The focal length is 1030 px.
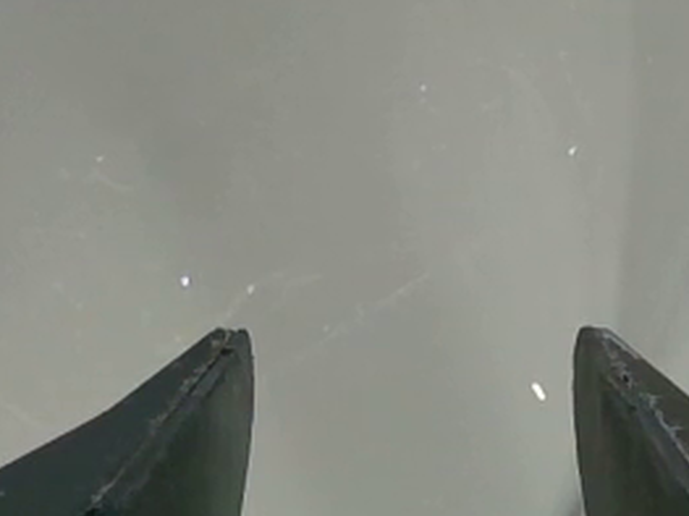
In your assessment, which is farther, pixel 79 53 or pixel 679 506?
pixel 79 53

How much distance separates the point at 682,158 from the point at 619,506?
0.303 meters

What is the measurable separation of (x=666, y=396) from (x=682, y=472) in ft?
0.074

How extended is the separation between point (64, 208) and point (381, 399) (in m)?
0.125

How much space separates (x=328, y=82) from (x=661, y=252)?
157mm

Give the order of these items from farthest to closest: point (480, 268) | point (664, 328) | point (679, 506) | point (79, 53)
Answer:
1. point (664, 328)
2. point (480, 268)
3. point (79, 53)
4. point (679, 506)

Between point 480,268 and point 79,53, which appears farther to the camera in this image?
point 480,268

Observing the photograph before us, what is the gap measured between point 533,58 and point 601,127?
1.57 inches

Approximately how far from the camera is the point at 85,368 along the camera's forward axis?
1.019 feet

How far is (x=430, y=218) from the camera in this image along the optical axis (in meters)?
0.351

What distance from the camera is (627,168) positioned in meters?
0.383

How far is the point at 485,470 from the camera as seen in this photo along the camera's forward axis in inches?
14.90

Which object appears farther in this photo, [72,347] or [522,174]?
[522,174]

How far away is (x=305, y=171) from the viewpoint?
32.9cm

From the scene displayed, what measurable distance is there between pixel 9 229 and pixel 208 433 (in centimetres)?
19.3

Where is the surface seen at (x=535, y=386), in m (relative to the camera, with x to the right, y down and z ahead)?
(0.072, 0.048, 0.381)

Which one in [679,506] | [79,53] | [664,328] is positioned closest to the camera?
[679,506]

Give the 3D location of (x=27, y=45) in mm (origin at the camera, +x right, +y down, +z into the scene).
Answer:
(-88, -59, 288)

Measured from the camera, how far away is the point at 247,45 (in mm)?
314

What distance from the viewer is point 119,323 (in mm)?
312

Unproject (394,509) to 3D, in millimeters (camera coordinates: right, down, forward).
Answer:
(18, 89, 365)

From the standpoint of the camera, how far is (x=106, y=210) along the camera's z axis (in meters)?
0.305

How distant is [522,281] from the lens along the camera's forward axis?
14.61 inches
